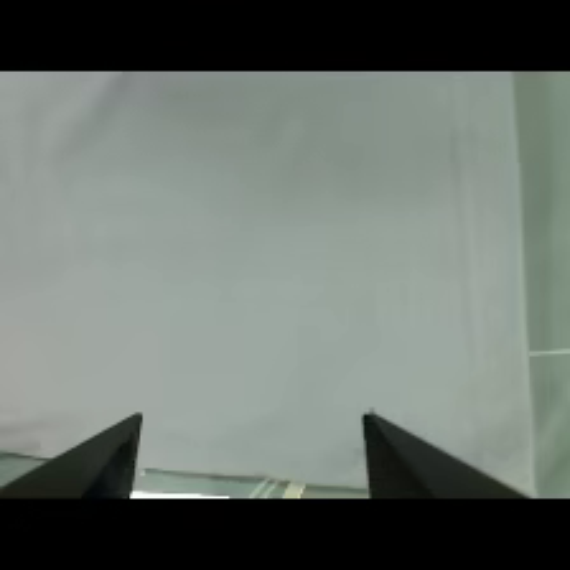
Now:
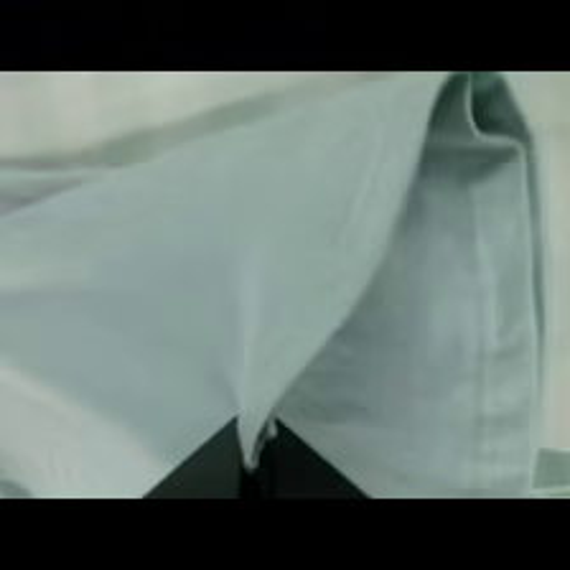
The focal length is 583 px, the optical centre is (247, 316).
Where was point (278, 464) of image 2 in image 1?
on the gripper
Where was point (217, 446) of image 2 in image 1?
on the gripper
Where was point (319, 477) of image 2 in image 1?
on the gripper
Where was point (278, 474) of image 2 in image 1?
on the gripper
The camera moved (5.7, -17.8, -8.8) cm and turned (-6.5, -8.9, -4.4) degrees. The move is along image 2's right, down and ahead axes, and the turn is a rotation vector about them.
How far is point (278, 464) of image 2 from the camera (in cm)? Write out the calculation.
In image 1: it moves with the camera, so can't triangulate
Depth by eye ≈ 15.3 cm
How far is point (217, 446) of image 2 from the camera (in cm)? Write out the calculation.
In image 1: it moves with the camera, so can't triangulate
Depth by eye ≈ 16.2 cm
